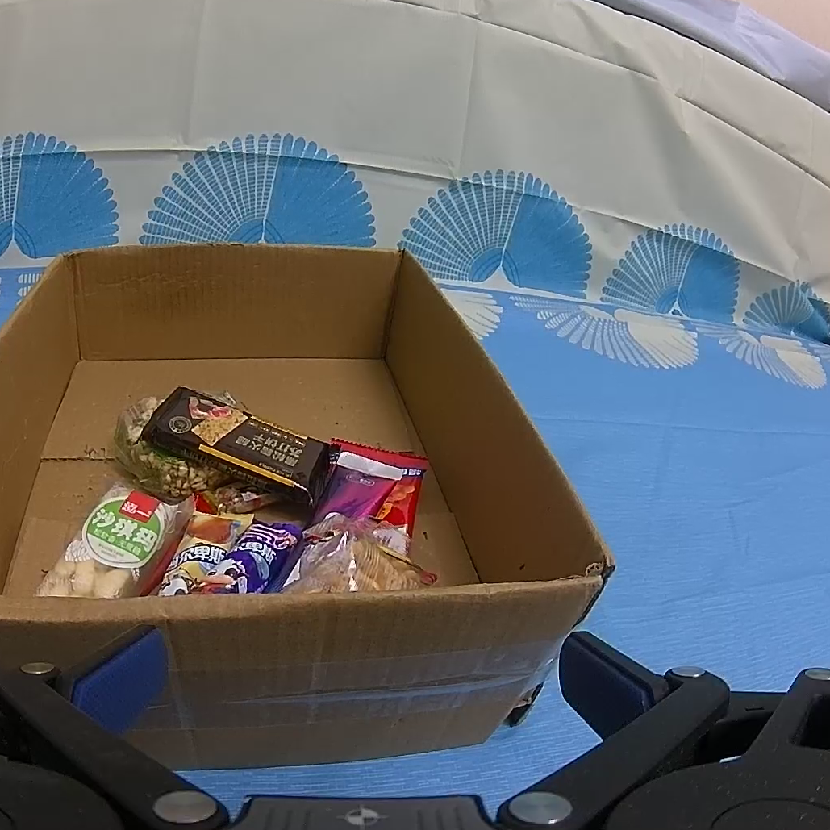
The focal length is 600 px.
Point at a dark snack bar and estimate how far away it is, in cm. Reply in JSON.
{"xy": [198, 426], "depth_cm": 34.2}
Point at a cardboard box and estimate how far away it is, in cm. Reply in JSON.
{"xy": [331, 342], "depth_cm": 49.4}
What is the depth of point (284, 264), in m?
0.441
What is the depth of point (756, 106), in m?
0.634
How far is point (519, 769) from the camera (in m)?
0.269
